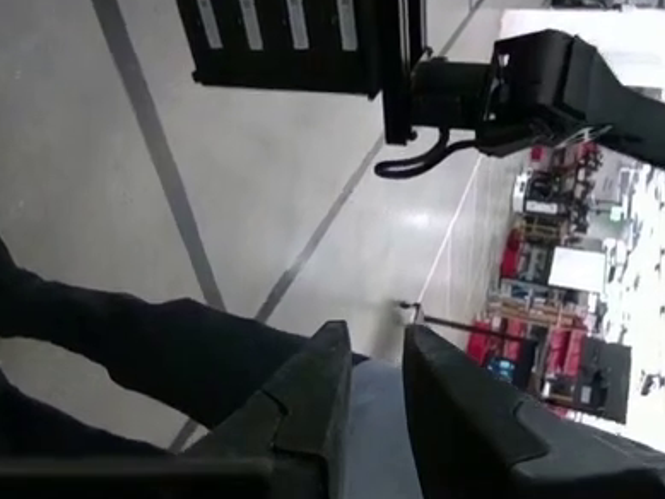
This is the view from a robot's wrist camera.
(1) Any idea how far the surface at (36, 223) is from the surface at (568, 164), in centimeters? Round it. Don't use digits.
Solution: Five hundred forty-five centimetres
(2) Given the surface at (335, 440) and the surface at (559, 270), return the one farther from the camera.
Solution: The surface at (559, 270)
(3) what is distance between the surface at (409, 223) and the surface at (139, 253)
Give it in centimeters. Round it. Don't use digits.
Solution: Two hundred twenty-eight centimetres
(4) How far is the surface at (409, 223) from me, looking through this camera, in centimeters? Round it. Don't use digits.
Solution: Three hundred forty-nine centimetres
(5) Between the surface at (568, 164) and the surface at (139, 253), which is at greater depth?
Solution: The surface at (568, 164)
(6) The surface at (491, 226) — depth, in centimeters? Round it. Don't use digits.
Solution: Five hundred fifty-seven centimetres
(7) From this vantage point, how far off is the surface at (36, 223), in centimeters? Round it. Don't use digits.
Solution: One hundred sixteen centimetres
